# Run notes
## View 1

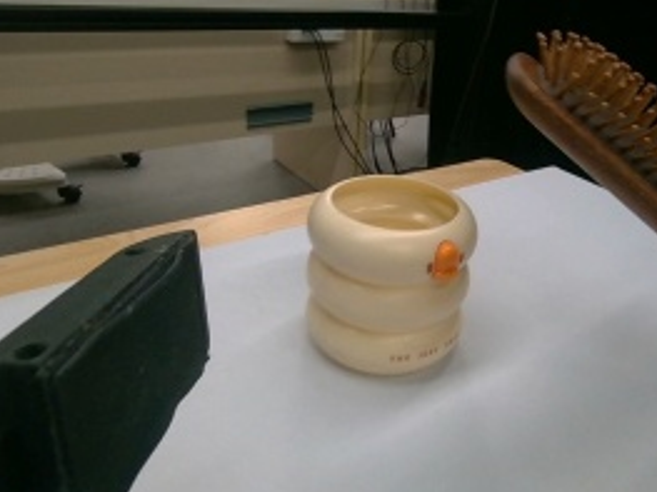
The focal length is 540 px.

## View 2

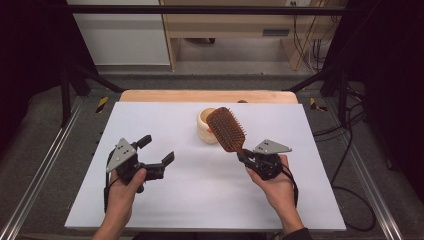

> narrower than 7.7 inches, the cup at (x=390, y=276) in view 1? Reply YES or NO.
YES
